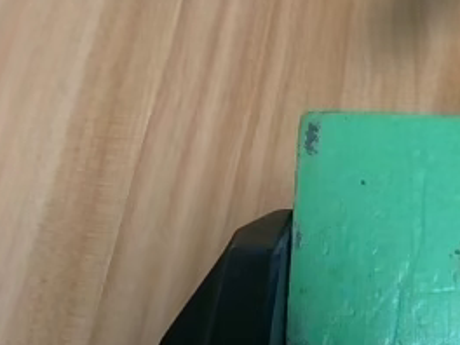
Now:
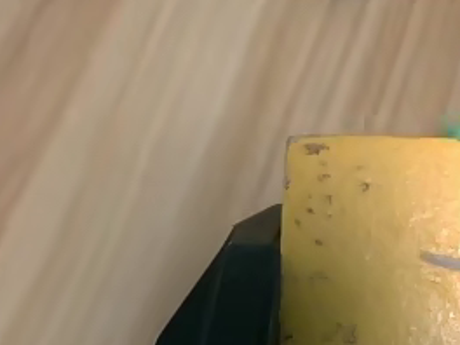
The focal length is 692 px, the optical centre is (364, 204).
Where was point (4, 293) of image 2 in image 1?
out of view
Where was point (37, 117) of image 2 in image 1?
out of view
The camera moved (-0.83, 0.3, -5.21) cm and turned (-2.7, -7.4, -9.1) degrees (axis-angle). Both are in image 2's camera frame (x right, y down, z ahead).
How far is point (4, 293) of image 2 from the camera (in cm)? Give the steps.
In image 1: out of view, so can't triangulate
Depth by eye ≈ 23.3 cm
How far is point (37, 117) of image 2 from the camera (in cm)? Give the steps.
In image 1: out of view, so can't triangulate
Depth by eye ≈ 25.8 cm
